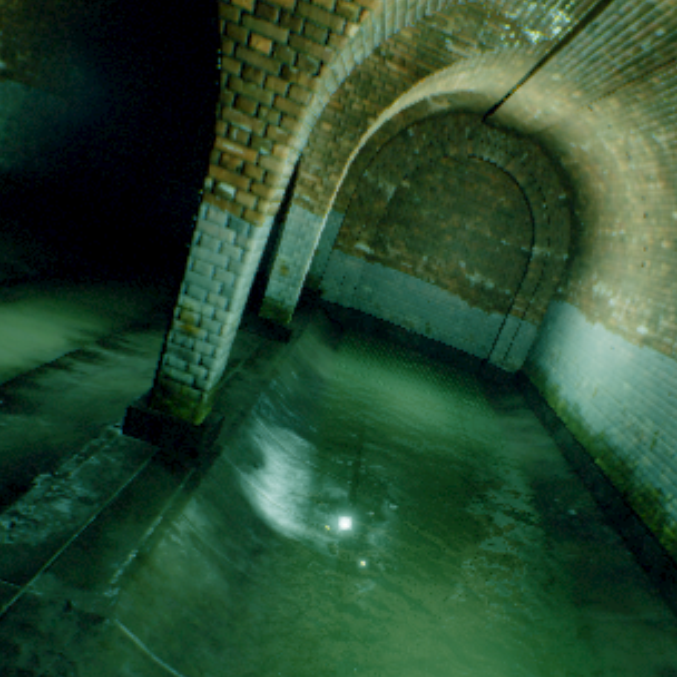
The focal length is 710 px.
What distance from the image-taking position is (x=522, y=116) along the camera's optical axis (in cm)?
1203

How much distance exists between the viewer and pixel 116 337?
9166 millimetres

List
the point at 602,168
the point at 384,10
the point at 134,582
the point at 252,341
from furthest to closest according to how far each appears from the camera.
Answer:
the point at 602,168 → the point at 252,341 → the point at 384,10 → the point at 134,582

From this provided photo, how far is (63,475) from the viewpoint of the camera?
4621 millimetres

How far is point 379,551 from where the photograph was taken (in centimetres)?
615

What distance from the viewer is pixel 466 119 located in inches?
568

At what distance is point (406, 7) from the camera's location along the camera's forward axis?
5342 millimetres

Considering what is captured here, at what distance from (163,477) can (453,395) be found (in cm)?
902

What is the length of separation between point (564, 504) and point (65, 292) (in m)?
7.55

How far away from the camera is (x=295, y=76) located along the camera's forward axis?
5.04 meters

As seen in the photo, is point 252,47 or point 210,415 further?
point 210,415

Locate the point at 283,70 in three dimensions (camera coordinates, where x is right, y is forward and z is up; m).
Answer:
(-0.32, 5.04, 1.64)

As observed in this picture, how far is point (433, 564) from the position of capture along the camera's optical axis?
624cm

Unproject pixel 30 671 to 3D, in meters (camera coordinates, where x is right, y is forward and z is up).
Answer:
(-1.30, 2.88, -1.41)

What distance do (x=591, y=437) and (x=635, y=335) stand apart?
1521 millimetres

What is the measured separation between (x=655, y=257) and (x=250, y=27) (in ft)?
22.4

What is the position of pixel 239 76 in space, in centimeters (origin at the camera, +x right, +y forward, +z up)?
(-61, 510, 161)

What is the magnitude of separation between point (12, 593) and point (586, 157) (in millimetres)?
10939

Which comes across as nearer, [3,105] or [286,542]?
[286,542]

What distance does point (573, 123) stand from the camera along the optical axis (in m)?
11.2

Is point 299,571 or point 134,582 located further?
point 299,571

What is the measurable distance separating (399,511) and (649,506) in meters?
2.79

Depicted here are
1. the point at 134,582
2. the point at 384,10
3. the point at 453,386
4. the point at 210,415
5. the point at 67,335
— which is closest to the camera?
the point at 134,582
